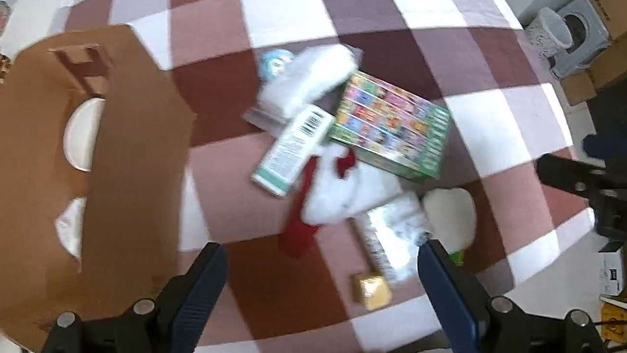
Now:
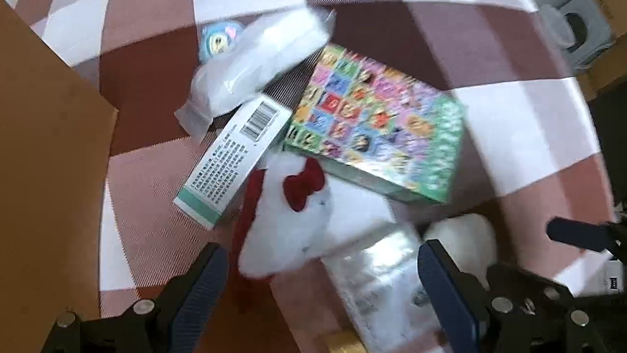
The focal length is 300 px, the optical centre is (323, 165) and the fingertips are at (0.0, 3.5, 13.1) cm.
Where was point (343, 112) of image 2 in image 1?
[367, 117]
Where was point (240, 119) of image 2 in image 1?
[298, 121]
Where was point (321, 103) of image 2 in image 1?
[352, 111]
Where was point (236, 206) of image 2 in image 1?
[298, 179]
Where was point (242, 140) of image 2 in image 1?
[301, 135]
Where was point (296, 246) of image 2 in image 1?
[338, 205]
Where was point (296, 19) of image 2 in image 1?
[335, 53]
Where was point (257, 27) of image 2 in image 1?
[308, 59]
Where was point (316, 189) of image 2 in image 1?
[351, 169]
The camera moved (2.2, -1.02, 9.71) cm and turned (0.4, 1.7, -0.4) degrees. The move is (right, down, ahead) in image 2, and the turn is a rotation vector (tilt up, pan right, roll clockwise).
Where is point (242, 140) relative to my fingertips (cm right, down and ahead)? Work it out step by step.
Match in image 1: (301, 135)
Lens distortion: small
With the camera's turn undone = (301, 135) rotated by (-0.4, -1.7, 0.4) degrees = (292, 137)
Parallax in x = 292 - 242 = 50 px
Pixels from centre = 292 - 323 = -31 px
Depth = (focal length * move right - pixels from centre * move ahead) / parallax = (300 * 2.2 - (-31) * 9.71) / 50 = (660 - (-301.01)) / 50 = 961.01 / 50 = 19.2 cm
Right of the camera ~ -5.4 cm
Down from the camera ~ -1.7 cm
From the fingertips = (right, down, depth) - fingertips = (-5.4, -1.7, 19.2) - (0.0, 3.5, 13.1) = (-5.4, -5.2, 6.1) cm
Is that point where the fingertips would close? no
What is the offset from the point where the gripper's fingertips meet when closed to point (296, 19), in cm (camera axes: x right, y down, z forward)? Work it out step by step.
Match in image 1: (335, 53)
Lens distortion: too large to triangulate
Estimated depth ~ 17.9 cm
Right of the camera ~ -1.8 cm
Down from the camera ~ -9.6 cm
From the fingertips = (right, down, depth) - fingertips = (-1.8, -9.6, 17.9) - (0.0, 3.5, 13.1) = (-1.8, -13.1, 4.8) cm
Is that point where the fingertips would close? no
